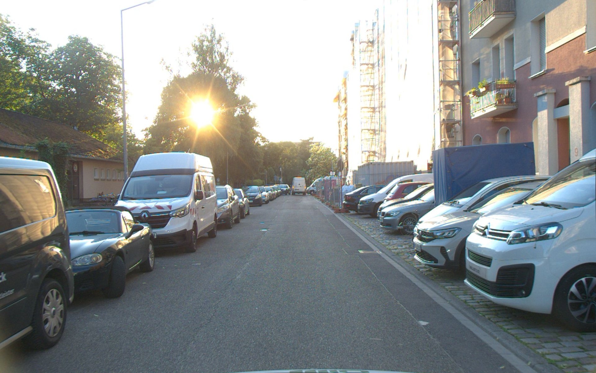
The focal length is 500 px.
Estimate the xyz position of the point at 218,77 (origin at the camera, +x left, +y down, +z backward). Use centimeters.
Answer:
(736, -880, -4374)

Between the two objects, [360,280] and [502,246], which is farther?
[360,280]

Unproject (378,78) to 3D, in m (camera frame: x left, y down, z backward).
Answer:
(-6.87, -9.05, -45.55)

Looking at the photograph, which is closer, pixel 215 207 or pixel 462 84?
pixel 215 207

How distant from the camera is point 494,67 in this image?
899 inches

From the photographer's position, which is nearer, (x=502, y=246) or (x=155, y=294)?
(x=502, y=246)

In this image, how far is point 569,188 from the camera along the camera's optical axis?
6.75 meters

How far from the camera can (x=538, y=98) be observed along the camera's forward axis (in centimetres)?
1823

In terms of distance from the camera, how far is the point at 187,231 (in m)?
11.4

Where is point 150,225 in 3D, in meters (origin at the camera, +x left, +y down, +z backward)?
(2.92, 0.76, -9.59)

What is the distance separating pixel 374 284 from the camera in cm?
810

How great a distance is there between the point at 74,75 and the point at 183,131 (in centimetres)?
1054

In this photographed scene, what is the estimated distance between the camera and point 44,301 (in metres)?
4.76

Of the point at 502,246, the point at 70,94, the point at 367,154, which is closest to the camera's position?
the point at 502,246

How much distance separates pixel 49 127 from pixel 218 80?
14000 millimetres

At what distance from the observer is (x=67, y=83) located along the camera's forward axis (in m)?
44.0

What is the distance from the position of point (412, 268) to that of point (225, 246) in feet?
18.1

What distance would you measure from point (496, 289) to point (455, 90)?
24.0 meters

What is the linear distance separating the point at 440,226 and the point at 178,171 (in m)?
7.26

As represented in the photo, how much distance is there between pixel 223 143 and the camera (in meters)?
43.7

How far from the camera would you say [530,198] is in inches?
270

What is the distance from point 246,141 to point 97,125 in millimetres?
19556

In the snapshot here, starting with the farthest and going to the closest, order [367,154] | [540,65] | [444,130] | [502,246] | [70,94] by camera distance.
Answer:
[367,154]
[70,94]
[444,130]
[540,65]
[502,246]
